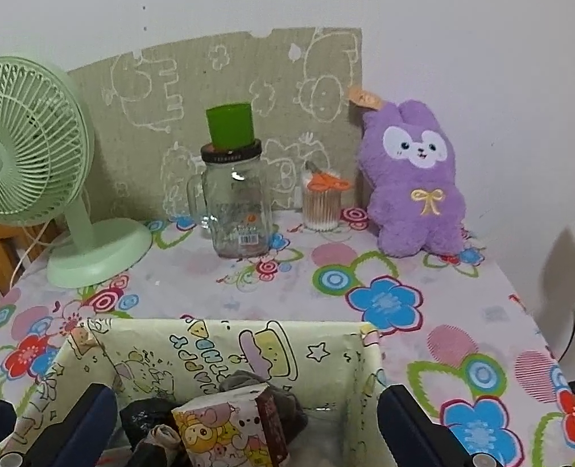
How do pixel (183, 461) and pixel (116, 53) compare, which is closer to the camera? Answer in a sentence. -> The nearer to the camera, of pixel (183, 461) and pixel (116, 53), is pixel (183, 461).
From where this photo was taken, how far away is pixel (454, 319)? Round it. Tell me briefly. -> By my estimate, pixel (454, 319) is 13 in from the camera.
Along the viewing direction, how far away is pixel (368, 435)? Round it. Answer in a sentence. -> The distance from the camera to pixel (368, 435) comes out to 6 in.
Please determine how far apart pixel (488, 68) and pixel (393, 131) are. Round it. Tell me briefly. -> The distance from pixel (488, 68) to pixel (393, 131) is 9 in.
